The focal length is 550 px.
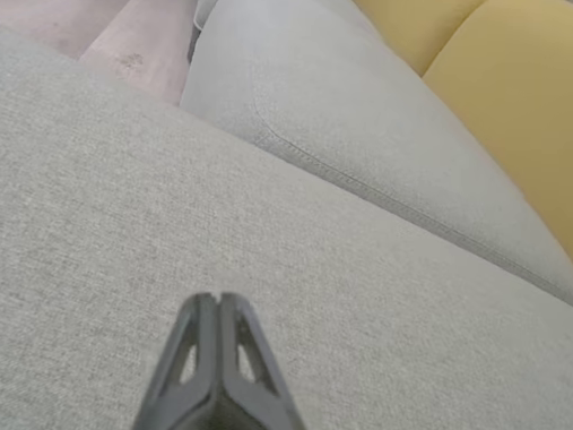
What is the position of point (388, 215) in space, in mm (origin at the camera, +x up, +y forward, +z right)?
(-1, 476, 83)

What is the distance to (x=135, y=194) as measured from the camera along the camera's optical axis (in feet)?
0.860

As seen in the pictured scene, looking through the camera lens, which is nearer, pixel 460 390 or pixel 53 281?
pixel 53 281

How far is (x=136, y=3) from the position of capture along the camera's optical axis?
1951 millimetres

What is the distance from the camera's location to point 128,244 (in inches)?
8.96

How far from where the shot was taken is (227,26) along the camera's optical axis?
1081 millimetres

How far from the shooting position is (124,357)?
18.1cm

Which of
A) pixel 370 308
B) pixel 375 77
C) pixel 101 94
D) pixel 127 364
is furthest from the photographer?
pixel 375 77

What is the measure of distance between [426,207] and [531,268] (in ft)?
0.550

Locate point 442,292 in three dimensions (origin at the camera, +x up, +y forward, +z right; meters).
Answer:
(-0.050, 0.366, 0.099)

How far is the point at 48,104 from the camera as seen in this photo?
0.292 meters

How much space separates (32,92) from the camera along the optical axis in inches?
11.60

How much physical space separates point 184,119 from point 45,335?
9.83 inches

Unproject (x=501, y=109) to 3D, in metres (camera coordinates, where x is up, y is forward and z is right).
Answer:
(0.223, 1.271, 0.453)

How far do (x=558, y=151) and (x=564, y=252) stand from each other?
0.282 meters

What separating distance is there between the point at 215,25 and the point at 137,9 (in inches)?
31.27

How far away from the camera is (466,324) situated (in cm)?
34.3

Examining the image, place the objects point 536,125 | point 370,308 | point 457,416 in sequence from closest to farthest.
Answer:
point 457,416 < point 370,308 < point 536,125

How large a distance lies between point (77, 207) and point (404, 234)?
0.271 meters

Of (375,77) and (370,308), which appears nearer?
(370,308)

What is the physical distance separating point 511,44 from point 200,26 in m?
0.860

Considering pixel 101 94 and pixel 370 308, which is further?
pixel 101 94

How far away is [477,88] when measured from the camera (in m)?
1.397
